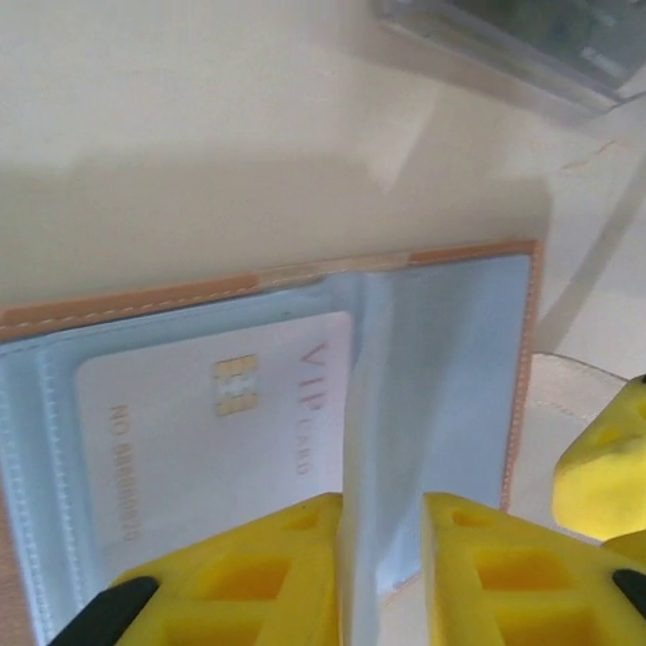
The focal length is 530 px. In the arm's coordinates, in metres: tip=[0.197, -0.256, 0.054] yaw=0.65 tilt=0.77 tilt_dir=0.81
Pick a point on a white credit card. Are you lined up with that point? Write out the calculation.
White credit card: at (211, 434)
Spot straight below the gripper: (292, 454)
Error right in the picture ≈ -0.017 m
Error up in the picture ≈ 0.011 m
Picture right, in the arm's axes = (cos(yaw), sin(yaw)) = (cos(0.65), sin(0.65)) = (0.796, 0.605)
Picture up, in the arm's axes = (-sin(yaw), cos(yaw)) = (-0.605, 0.796)
Move = error right × picture right + error up × picture up = -0.017 × (0.796, 0.605) + 0.011 × (-0.605, 0.796) = (-0.020, -0.002) m
Target = tip + move = (0.197, -0.256) + (-0.020, -0.002) = (0.177, -0.258) m
Distance to move = √((-0.020)² + (-0.002)²) = 0.02010 m
Lined up (within 0.02 m)? 0.02010 ≥ 0.02, so no
